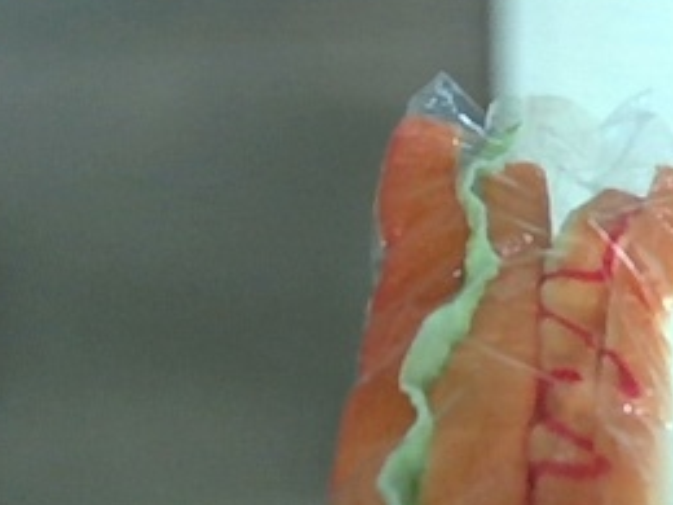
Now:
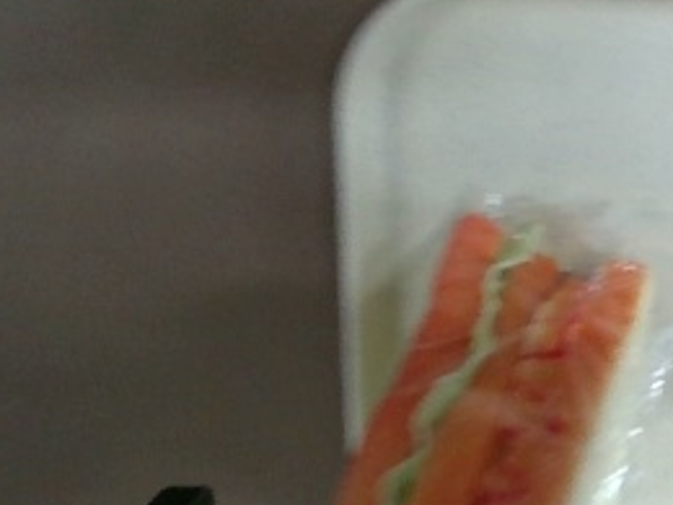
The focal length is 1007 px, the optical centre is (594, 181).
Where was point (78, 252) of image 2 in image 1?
[285, 38]
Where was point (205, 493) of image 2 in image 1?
on the gripper
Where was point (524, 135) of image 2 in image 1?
out of view
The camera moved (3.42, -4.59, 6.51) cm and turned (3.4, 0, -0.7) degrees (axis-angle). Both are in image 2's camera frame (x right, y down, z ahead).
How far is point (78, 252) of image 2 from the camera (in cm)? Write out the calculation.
In image 1: (285, 38)
Lens distortion: small
With the camera's turn undone = (285, 38) rotated by (-3.4, 0, 0.7) degrees = (288, 95)
Shift in x = 288 - 78 = 210 px
Pixels from centre = 288 - 594 = -306 px
Depth = (focal length * move right - pixels from centre * move ahead) / shift = (1007 * 3.42 - (-306) * 6.51) / 210 = (3443.94 - (-1992.06)) / 210 = 5436 / 210 = 25.9 cm
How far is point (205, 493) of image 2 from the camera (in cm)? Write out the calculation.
In image 1: it moves with the camera, so can't triangulate
Depth: about 14.6 cm
